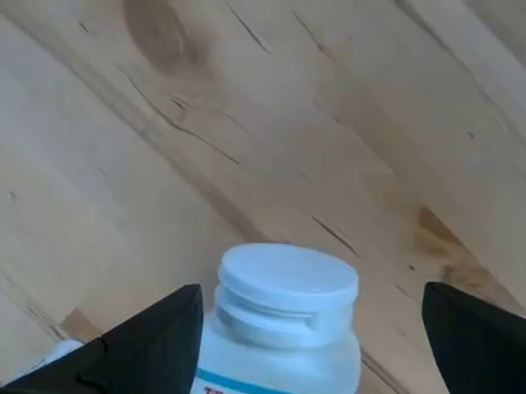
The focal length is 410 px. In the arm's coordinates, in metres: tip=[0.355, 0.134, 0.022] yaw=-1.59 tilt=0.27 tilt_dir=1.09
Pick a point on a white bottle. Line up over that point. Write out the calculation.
White bottle: at (275, 385)
Going straight down, the gripper lands at: (320, 300)
Gap right in the image ≈ -0.009 m
Gap up in the image ≈ -0.019 m
Image right, in the arm's axes = (cos(yaw), sin(yaw)) = (cos(-1.59), sin(-1.59)) = (-0.019, -1.000)
Image up, in the arm's axes = (-sin(yaw), cos(yaw)) = (1.000, -0.019)
Move = gap right * image right + gap up * image up = -0.009 * (-0.019, -1.000) + (-0.019) * (1.000, -0.019) = (-0.019, 0.009) m
Target = tip + move = (0.355, 0.134) + (-0.019, 0.009) = (0.336, 0.143) m
Length of the move = sqrt((-0.019)^2 + 0.009^2) = 0.021 m
Lined up before the move (within 0.02 m)? 0.021 >= 0.02, so no
